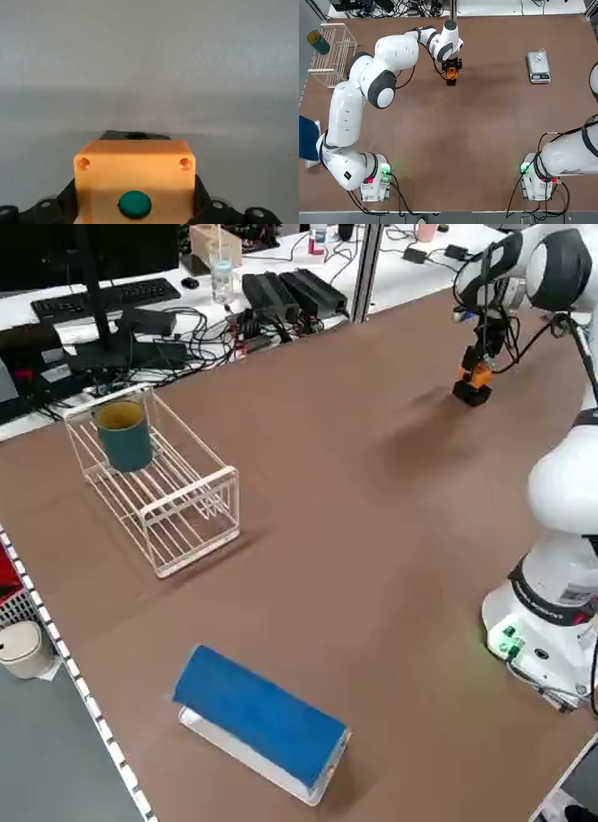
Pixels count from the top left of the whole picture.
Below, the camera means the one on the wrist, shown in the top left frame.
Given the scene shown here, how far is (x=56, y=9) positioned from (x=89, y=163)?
0.490ft

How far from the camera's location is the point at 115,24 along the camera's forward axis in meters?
0.182

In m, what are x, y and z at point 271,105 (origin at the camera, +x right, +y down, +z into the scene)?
(0.124, -0.007, 0.195)

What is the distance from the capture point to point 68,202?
0.110 metres

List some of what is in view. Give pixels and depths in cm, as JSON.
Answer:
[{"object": "green button", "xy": [134, 203], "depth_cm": 12.2}]

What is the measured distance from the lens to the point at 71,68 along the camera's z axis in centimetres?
18.8

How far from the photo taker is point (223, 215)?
0.291 feet

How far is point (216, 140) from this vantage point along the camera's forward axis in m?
0.200

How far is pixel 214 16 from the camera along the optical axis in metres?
0.183

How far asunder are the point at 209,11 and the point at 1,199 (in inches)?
11.45

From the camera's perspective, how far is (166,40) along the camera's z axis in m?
0.185

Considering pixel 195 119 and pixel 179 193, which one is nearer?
pixel 179 193

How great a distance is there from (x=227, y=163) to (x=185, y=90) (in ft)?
0.296

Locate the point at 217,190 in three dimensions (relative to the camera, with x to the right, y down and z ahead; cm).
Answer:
(7.5, 8.7, 20.8)

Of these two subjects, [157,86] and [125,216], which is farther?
[157,86]

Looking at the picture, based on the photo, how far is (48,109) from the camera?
0.634 ft

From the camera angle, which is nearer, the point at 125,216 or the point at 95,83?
the point at 125,216

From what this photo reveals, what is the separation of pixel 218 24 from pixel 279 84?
0.284ft
